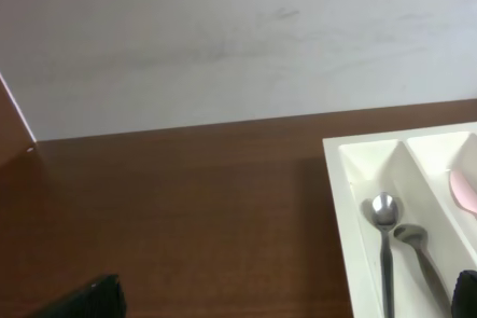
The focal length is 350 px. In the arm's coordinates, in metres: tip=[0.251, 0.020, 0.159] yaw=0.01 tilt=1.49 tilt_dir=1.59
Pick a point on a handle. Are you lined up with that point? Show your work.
Handle: pixel (387, 253)
Where the gripper would land if lowered vertically: below the image
Gap right in the image: about 0.072 m
Gap up in the image: about 0.174 m
Image right, in the arm's axes = (cos(yaw), sin(yaw)) = (cos(0.01), sin(0.01)) = (1.000, 0.010)
Image up, in the arm's axes = (-sin(yaw), cos(yaw)) = (-0.010, 1.000)
Move = gap right * image right + gap up * image up = 0.072 * (1.000, 0.010) + 0.174 * (-0.010, 1.000) = (0.070, 0.175) m
New position = tip + move = (0.251, 0.020) + (0.070, 0.175) = (0.321, 0.195) m
Length of the move = sqrt(0.070^2 + 0.175^2) = 0.188 m
Lined up (within 0.02 m)? 0.188 >= 0.02, so no
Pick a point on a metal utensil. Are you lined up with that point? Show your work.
Metal utensil: pixel (410, 233)
Where the gripper would land if lowered vertically: below the image
Gap right in the image: about 0.099 m
Gap up in the image: about 0.193 m
Image right, in the arm's axes = (cos(yaw), sin(yaw)) = (cos(0.01), sin(0.01)) = (1.000, 0.010)
Image up, in the arm's axes = (-sin(yaw), cos(yaw)) = (-0.010, 1.000)
Move = gap right * image right + gap up * image up = 0.099 * (1.000, 0.010) + 0.193 * (-0.010, 1.000) = (0.097, 0.194) m
New position = tip + move = (0.251, 0.020) + (0.097, 0.194) = (0.348, 0.214) m
Length of the move = sqrt(0.097^2 + 0.194^2) = 0.217 m
Lined up (within 0.02 m)? 0.217 >= 0.02, so no
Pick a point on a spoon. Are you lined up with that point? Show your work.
Spoon: pixel (383, 205)
Where the gripper would land if lowered vertically: below the image
Gap right in the image: about 0.079 m
Gap up in the image: about 0.223 m
Image right, in the arm's axes = (cos(yaw), sin(yaw)) = (cos(0.01), sin(0.01)) = (1.000, 0.010)
Image up, in the arm's axes = (-sin(yaw), cos(yaw)) = (-0.010, 1.000)
Move = gap right * image right + gap up * image up = 0.079 * (1.000, 0.010) + 0.223 * (-0.010, 1.000) = (0.077, 0.224) m
New position = tip + move = (0.251, 0.020) + (0.077, 0.224) = (0.328, 0.244) m
Length of the move = sqrt(0.077^2 + 0.224^2) = 0.237 m
Lined up (within 0.02 m)? 0.237 >= 0.02, so no
